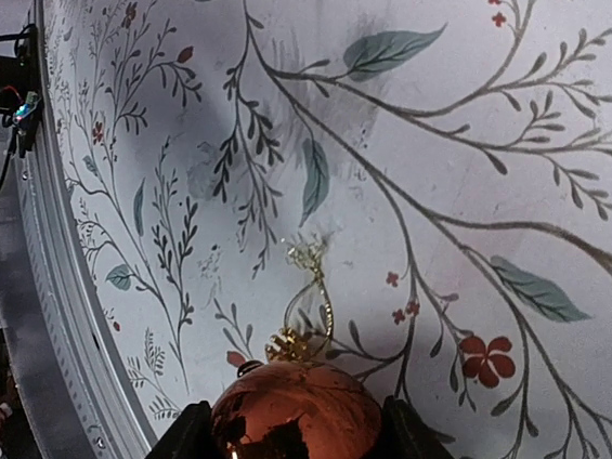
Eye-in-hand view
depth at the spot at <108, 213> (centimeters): 19
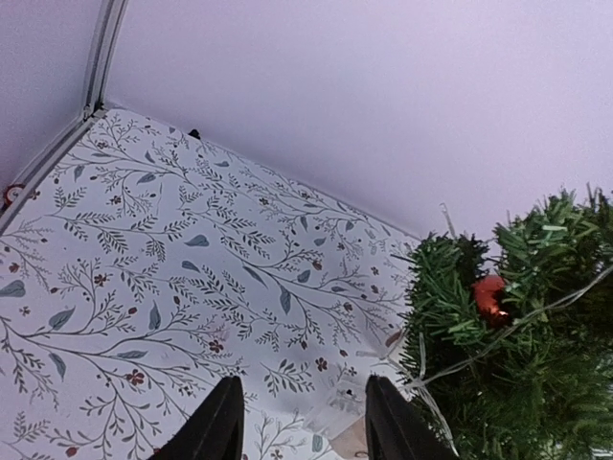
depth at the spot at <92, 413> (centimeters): 21
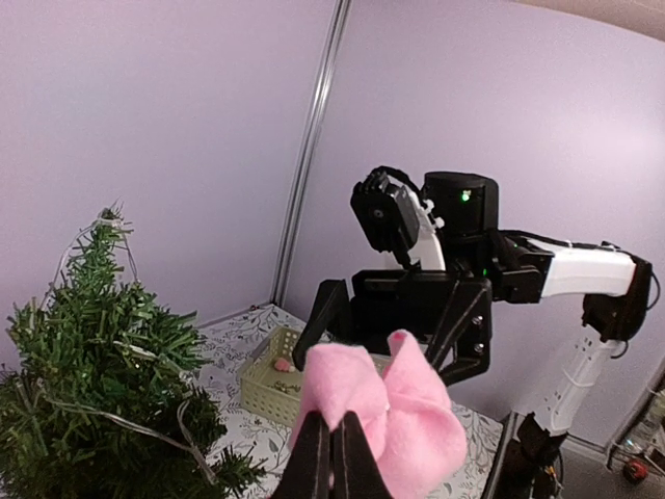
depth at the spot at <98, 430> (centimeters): 13
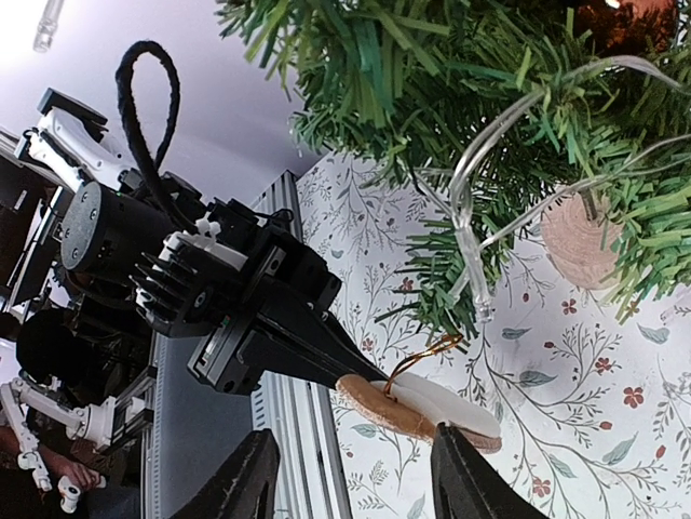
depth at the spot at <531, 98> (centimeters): 7
